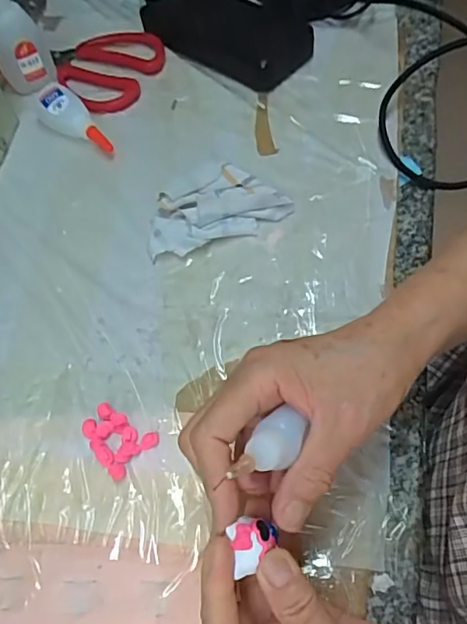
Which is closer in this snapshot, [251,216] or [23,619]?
[23,619]

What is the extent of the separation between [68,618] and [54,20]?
22.80 inches

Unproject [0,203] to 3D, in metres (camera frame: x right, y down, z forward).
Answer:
(-0.191, -0.084, 0.478)

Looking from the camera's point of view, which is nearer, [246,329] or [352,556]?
[352,556]

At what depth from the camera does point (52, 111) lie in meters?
0.504

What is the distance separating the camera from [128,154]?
18.81 inches

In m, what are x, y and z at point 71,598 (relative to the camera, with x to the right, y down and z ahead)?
(-0.092, 0.163, 0.280)

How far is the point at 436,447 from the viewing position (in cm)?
31.6

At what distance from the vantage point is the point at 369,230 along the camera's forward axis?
40.6cm

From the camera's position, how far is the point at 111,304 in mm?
395

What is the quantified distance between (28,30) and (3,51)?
29 mm

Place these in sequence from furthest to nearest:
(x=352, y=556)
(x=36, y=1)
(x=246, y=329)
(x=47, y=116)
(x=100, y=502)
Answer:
(x=36, y=1) > (x=47, y=116) > (x=246, y=329) > (x=100, y=502) > (x=352, y=556)

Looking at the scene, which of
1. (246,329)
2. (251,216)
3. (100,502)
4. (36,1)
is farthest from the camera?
(36,1)

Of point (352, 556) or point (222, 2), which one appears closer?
point (352, 556)

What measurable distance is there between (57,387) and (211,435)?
0.569 feet

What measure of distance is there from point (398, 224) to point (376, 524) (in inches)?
9.17

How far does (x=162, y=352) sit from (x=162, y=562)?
141 mm

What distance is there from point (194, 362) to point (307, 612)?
0.189 meters

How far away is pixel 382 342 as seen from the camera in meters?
0.241

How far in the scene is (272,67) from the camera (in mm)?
499

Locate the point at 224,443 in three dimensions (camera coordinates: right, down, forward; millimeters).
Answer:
(-4, 60, 228)

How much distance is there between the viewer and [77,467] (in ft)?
1.068

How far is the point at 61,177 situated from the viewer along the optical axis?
48.1cm
